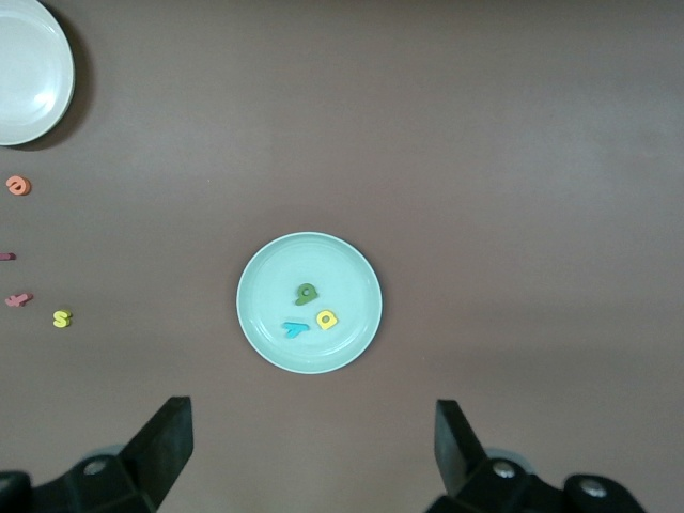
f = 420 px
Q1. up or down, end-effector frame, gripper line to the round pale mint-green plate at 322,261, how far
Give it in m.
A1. up: 0.007

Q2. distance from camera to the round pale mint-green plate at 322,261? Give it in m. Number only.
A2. 0.575

